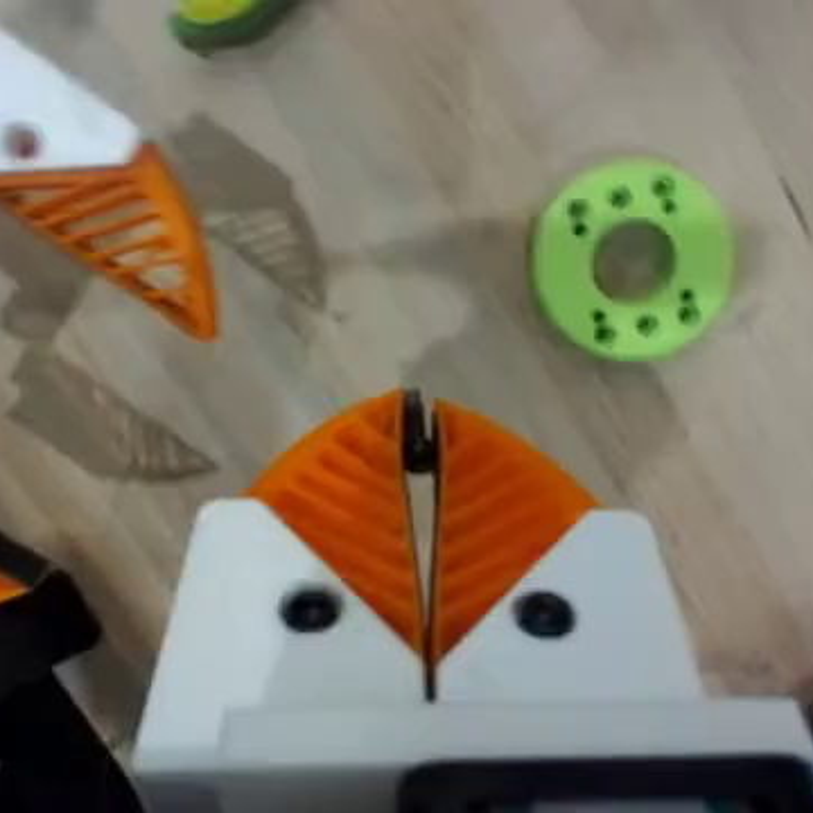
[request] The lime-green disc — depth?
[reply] 38.4 centimeters
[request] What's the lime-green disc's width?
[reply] 8.7 centimeters
